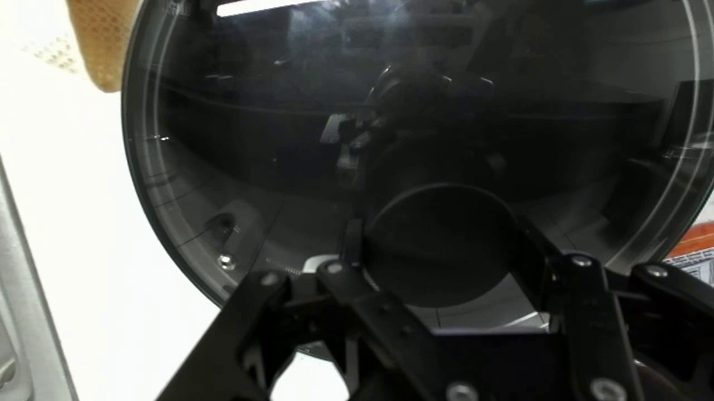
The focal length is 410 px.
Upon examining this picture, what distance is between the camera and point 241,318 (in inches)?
3.87

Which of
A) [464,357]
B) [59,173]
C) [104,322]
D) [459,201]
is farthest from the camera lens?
[104,322]

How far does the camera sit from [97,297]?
0.337m

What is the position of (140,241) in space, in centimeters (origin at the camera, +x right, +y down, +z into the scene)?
(-16.9, 3.5, 31.3)

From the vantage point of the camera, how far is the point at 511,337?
0.300ft

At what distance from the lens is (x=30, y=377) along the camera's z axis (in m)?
0.378

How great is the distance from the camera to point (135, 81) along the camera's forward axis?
0.191m

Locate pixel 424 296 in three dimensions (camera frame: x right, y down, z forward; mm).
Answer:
(24, 39, 157)

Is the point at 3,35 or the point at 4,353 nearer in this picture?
the point at 3,35

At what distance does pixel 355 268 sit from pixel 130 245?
0.857 feet

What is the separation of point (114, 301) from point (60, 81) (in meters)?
0.178

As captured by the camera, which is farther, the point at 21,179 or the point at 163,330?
the point at 163,330

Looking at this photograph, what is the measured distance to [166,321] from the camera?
1.130 feet

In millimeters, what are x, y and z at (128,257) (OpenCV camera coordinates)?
(-182, 49, 320)

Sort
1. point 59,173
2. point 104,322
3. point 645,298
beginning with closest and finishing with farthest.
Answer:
point 645,298, point 59,173, point 104,322

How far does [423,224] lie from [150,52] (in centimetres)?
14.8

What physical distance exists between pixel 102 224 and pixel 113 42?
0.509 ft

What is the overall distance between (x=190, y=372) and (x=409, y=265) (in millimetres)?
89

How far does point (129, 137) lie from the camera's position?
0.645ft

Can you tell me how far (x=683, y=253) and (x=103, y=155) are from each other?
401 millimetres

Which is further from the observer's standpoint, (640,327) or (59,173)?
(59,173)

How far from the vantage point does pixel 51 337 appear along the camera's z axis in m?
0.357

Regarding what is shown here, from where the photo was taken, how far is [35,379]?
0.379m
